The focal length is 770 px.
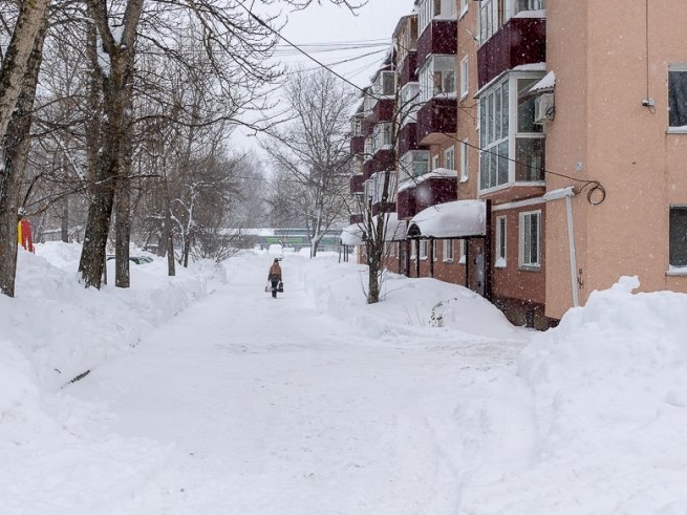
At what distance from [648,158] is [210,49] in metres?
8.79

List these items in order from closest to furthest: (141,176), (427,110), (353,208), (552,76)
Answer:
(141,176) < (552,76) < (427,110) < (353,208)

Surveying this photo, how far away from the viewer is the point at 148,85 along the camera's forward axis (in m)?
14.1

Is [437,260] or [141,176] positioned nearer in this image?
[141,176]

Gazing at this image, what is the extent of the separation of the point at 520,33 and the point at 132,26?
844cm

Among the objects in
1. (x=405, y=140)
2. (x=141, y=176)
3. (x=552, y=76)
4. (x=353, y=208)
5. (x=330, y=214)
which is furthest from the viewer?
(x=330, y=214)

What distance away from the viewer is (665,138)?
15540 mm

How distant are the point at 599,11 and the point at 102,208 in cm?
1043

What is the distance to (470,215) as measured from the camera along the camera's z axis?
2123cm

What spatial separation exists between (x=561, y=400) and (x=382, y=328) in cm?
1021

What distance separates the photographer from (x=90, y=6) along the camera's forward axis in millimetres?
12752

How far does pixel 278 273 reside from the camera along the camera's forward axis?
95.5 ft

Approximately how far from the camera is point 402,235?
91.5 feet

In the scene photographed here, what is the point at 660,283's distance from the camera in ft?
51.0

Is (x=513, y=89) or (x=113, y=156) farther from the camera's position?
(x=513, y=89)

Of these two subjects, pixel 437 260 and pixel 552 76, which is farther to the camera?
pixel 437 260

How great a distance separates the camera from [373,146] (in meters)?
42.0

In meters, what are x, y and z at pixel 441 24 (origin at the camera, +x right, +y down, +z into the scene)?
(2.92, -7.21, 24.58)

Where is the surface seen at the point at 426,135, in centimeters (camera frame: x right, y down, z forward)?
(256, -391, 2540)

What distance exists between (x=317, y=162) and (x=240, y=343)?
24864mm

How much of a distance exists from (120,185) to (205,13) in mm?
6184

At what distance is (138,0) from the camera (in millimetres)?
14622

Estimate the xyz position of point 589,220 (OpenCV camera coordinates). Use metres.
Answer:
(4.55, -0.69, 15.41)
